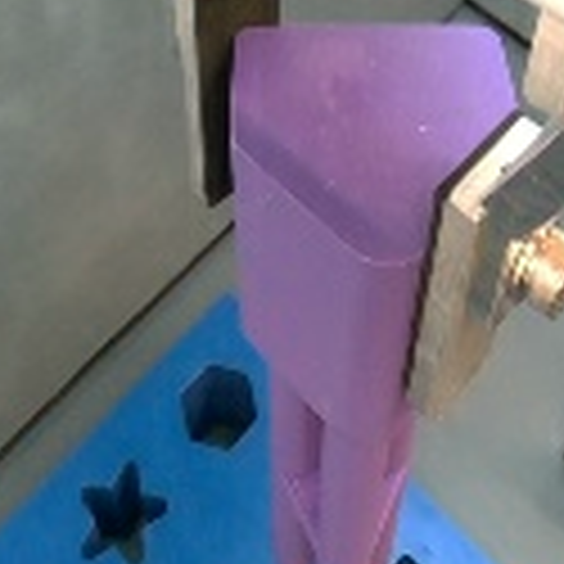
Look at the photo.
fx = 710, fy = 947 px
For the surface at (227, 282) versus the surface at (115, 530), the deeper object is the surface at (227, 282).
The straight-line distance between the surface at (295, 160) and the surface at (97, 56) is 0.344 m.
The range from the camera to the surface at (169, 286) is 0.492 m.
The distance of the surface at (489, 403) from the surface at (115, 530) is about 0.238 m.
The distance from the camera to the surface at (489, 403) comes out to 0.446 m.
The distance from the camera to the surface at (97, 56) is 0.449 m.
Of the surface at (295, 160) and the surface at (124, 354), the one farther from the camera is the surface at (124, 354).
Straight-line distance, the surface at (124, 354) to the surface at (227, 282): 0.081 m.
